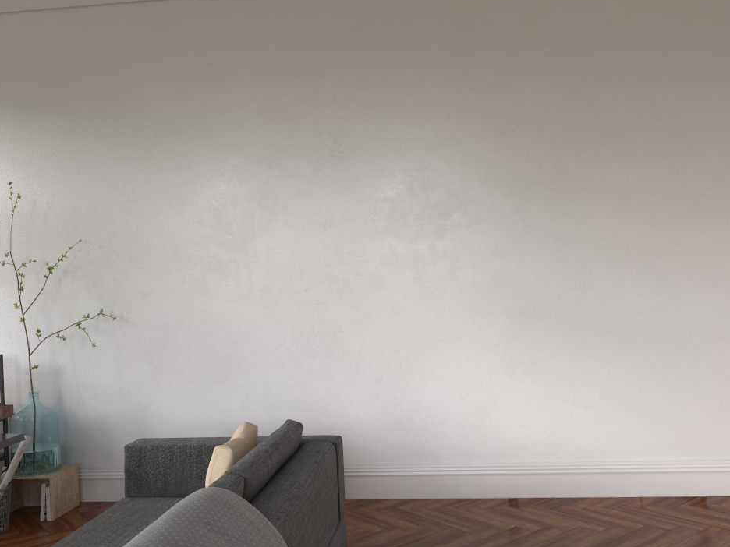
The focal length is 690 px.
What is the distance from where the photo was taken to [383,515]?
4.48m

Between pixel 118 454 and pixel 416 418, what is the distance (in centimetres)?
221

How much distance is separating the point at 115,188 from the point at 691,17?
4.22 m

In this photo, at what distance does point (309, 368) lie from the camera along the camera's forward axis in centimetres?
494

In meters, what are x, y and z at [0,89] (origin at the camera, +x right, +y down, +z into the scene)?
(-2.73, -1.38, 5.25)

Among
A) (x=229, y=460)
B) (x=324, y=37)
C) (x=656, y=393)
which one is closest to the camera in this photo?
(x=229, y=460)

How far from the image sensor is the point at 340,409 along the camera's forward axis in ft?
16.1

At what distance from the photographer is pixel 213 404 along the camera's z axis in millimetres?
5017

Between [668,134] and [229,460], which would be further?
[668,134]

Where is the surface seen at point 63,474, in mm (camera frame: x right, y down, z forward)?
(-2102, 1407, 4822)

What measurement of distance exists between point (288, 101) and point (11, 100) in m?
2.11

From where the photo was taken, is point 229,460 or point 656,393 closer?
point 229,460

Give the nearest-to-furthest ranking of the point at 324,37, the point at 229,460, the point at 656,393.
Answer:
the point at 229,460, the point at 656,393, the point at 324,37

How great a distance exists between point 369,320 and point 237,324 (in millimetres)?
959

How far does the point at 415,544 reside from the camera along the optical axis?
12.9 feet

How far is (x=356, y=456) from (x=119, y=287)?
213 cm

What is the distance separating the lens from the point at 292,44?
5.00 metres

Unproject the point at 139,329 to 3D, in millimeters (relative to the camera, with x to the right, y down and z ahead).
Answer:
(-1657, 416, 5092)

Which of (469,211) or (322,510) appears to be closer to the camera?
(322,510)

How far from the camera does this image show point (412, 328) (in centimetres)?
486

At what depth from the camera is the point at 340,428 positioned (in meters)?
4.91

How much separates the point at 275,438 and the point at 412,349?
1.73 m

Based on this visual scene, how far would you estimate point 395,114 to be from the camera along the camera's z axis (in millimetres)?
4908
